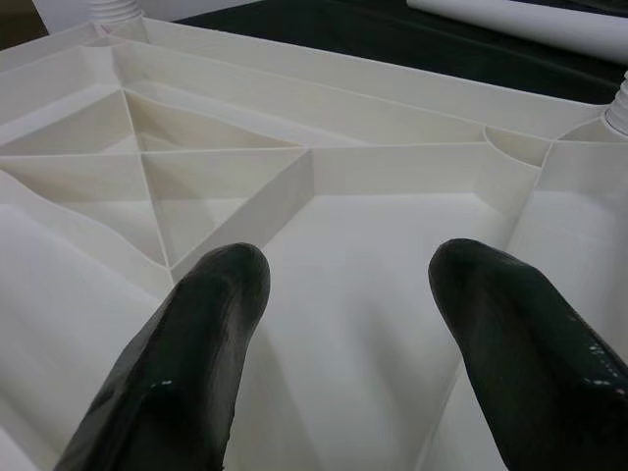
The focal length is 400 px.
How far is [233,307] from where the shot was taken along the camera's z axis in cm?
7.1

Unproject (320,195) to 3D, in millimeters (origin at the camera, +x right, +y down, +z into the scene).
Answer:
(2, -21, 219)

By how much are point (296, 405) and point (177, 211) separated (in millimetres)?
119

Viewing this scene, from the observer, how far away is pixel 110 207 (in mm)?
209

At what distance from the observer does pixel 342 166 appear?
21.3 centimetres

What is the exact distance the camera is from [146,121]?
0.894 feet

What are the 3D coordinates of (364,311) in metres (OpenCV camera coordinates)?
(0.019, 0.030, 0.158)

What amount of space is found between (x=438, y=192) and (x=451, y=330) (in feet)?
0.436

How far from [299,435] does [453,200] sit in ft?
0.457

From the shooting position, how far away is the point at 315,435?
0.129 m

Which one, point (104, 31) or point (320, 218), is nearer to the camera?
point (320, 218)

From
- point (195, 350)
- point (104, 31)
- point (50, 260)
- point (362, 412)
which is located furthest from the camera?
point (104, 31)

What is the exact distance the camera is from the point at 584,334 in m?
0.061

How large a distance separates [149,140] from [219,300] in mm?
239

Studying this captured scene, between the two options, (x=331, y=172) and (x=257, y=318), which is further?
(x=331, y=172)

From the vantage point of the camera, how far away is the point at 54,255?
18.2cm

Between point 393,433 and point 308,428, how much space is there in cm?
2.8

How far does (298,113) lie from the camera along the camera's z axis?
27.2cm

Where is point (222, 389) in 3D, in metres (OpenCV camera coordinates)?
(-0.016, 0.027, 0.069)

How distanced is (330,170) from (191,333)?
0.531 ft

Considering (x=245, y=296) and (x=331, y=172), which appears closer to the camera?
(x=245, y=296)

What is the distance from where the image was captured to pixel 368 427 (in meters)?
0.128

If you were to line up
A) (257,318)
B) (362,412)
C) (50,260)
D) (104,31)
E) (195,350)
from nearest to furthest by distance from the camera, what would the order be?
(195,350), (257,318), (362,412), (50,260), (104,31)
